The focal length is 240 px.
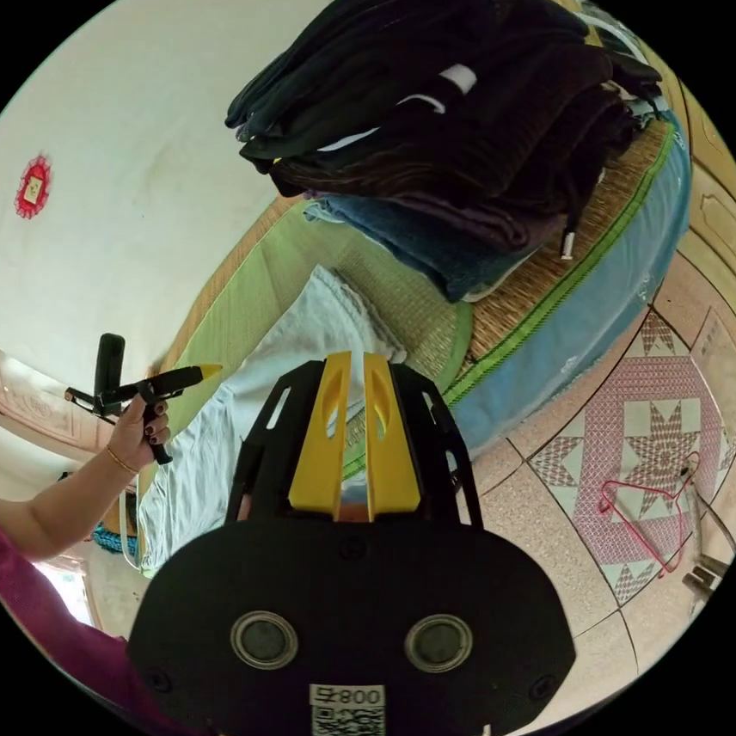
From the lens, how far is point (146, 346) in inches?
41.27

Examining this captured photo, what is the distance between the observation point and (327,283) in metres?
0.38

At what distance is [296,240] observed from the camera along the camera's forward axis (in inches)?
22.81

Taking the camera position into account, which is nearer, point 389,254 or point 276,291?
point 389,254

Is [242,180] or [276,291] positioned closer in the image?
[276,291]

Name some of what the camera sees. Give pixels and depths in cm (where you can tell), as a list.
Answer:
- pants (214, 440): 47.5 cm
- pink hanger (653, 510)

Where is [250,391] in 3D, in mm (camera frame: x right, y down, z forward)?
(-227, 47, 433)

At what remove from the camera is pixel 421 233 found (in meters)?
0.22

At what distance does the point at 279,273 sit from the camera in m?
0.56

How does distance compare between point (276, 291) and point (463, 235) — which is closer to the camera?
point (463, 235)

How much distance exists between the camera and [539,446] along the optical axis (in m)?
0.70

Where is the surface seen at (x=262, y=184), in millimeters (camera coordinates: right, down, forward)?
(-483, -857, 864)

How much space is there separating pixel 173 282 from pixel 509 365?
1431mm

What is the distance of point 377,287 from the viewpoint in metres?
0.35

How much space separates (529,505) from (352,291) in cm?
86.9

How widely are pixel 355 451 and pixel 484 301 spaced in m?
0.24

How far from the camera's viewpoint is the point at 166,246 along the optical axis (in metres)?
0.81

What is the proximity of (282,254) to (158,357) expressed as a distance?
120.5 centimetres
